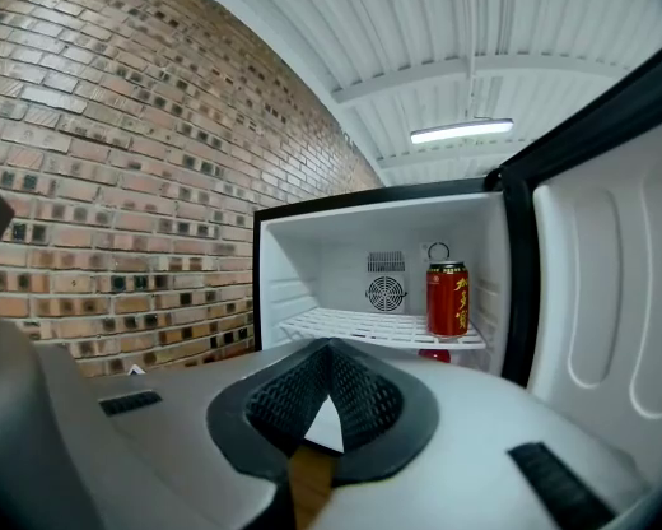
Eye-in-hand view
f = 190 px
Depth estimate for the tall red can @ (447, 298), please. 25 centimetres
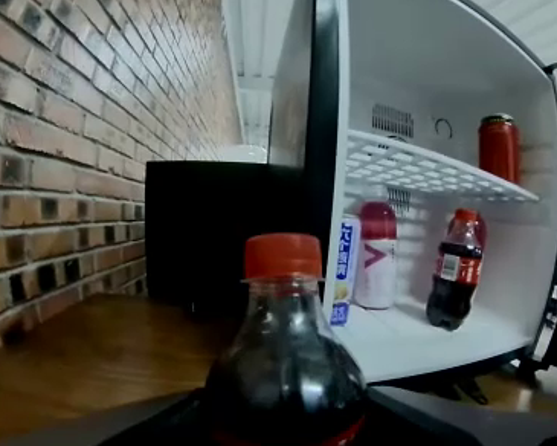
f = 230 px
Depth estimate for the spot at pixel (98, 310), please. 35 centimetres
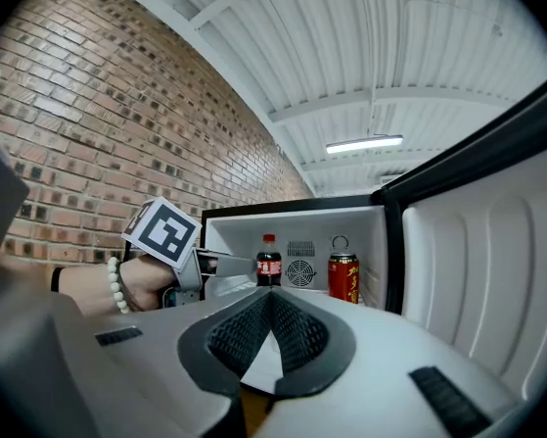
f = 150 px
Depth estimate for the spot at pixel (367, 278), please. 26 centimetres
